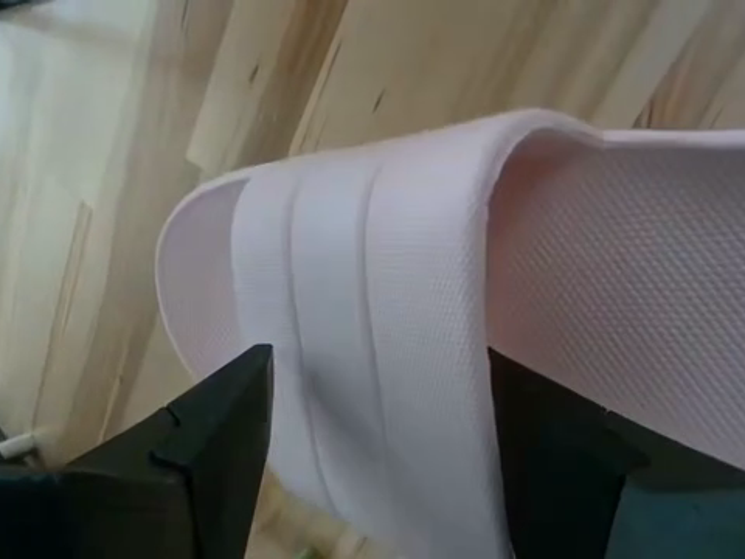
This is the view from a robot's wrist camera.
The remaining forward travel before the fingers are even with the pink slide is 8mm.
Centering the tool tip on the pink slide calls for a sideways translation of 50mm to the right.
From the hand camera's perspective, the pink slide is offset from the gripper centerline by 24mm up.
